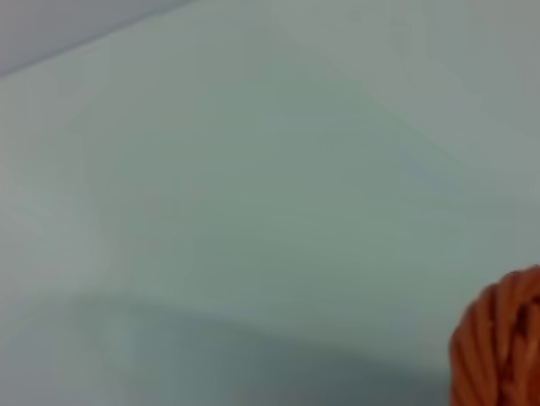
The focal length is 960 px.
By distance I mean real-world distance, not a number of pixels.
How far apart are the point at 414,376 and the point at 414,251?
0.058 meters

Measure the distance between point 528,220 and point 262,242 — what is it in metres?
0.122

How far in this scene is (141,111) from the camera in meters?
0.398

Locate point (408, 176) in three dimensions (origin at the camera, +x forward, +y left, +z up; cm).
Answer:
(41.5, -5.9, 1.1)

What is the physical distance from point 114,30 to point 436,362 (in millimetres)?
196

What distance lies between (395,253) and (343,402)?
0.074 meters

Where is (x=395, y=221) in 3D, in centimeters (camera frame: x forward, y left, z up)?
(39.7, -5.2, -0.8)

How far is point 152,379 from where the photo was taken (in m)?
0.323

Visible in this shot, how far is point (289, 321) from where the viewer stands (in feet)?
1.159

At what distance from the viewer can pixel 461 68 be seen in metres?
0.466

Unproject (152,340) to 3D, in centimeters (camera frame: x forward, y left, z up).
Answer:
(33.3, 4.1, -4.8)

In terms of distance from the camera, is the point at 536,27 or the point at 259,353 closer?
the point at 259,353

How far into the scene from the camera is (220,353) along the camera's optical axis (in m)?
0.337

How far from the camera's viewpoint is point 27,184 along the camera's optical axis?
1.187 feet

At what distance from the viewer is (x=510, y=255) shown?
40.2 cm

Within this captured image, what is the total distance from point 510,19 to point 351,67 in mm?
103

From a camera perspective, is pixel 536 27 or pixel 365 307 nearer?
pixel 365 307

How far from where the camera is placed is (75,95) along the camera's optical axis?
395mm

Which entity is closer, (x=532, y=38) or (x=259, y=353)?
(x=259, y=353)

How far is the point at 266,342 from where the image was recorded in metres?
0.345

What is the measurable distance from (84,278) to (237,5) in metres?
0.169
